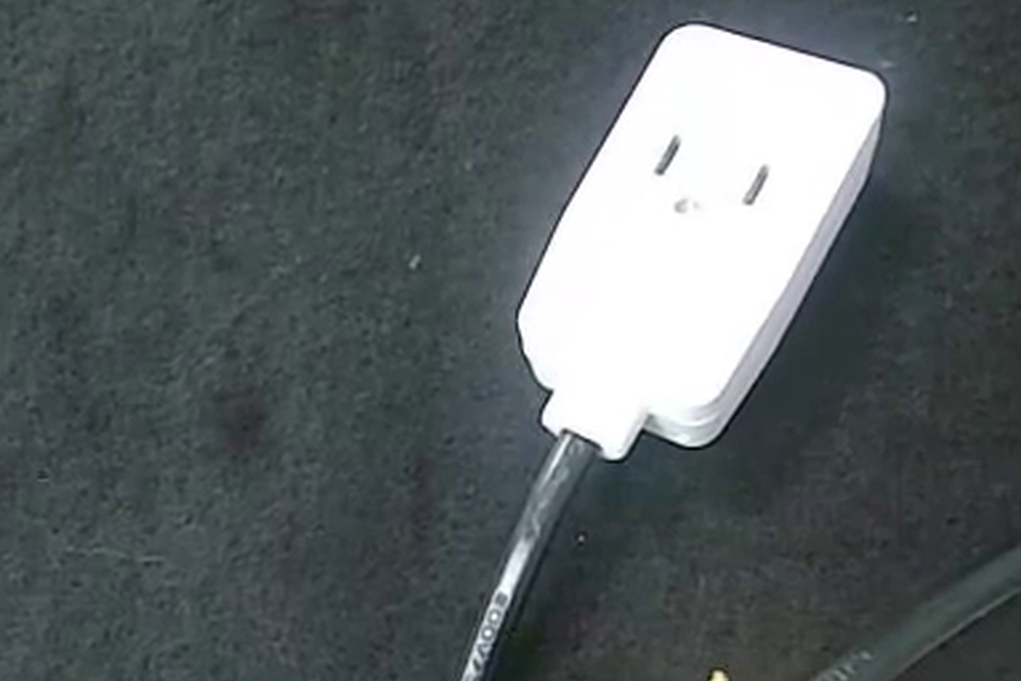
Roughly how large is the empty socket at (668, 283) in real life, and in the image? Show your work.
True span ≈ 5.5 cm
Edges: (585, 441), (790, 52)
Apparent span = √((790 - 585)² + (441 - 52)²) = 440 px
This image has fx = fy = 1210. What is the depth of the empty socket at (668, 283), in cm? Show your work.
Depth = focal length · true span / apparent span = 1210 · 5.5 / 440 = 15.1 cm
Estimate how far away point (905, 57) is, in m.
0.169
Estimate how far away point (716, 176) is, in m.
0.151
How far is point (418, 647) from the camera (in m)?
0.163
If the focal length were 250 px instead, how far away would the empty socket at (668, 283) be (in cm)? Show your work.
Depth = focal length · true span / apparent span = 250 · 5.5 / 440 = 3.1 cm
